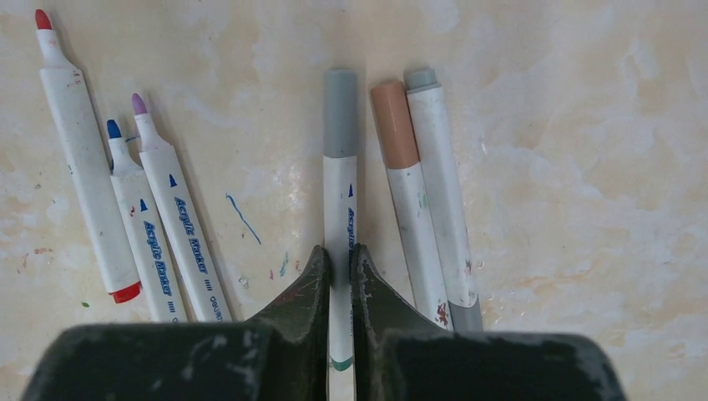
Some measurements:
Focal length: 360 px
Which one is less deep in the scene, the surface at (x=353, y=21) or the surface at (x=301, y=293)? -> The surface at (x=301, y=293).
i need the depth for the surface at (x=650, y=266)
(Unit: inches) -> Approximately 5.9 inches.
does the surface at (x=521, y=77) sit further than 7 inches away from the lens
Write 1 for yes and 0 for no. -> 0
Find out if the surface at (x=639, y=241) is farther than 2.5 inches from the camera
Write 1 for yes and 0 for no. -> 1
Is the surface at (x=670, y=296) at less than 3 inches from the camera? Write 1 for yes and 0 for no. -> 0
Tell me the distance between the surface at (x=521, y=77) and the surface at (x=650, y=266). (Unit: inches) -> Approximately 3.9 inches.
